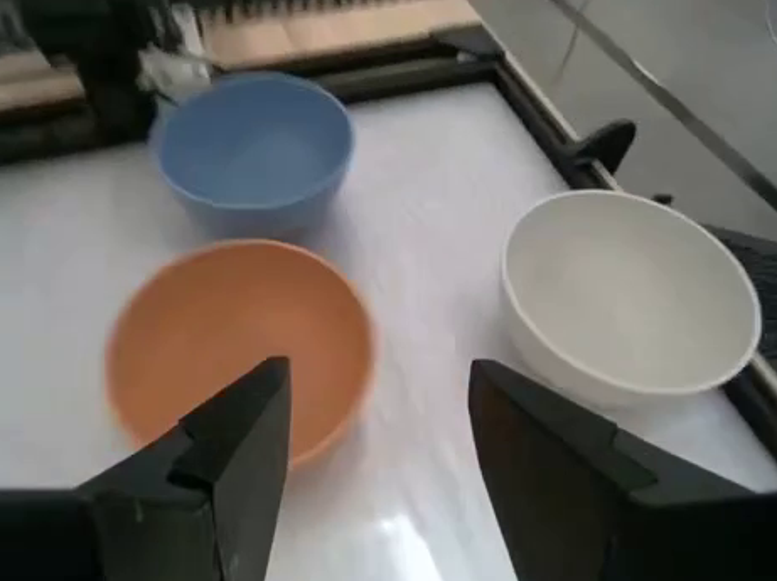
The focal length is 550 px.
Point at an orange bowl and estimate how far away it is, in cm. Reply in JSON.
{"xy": [250, 300], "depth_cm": 37.0}
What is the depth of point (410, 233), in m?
0.43
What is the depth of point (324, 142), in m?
0.45
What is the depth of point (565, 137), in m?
0.49
